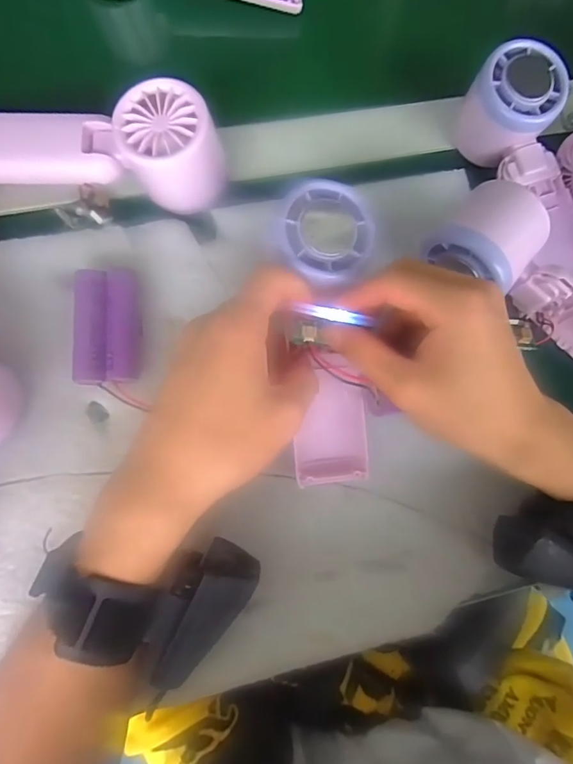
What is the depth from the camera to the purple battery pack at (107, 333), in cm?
27.5
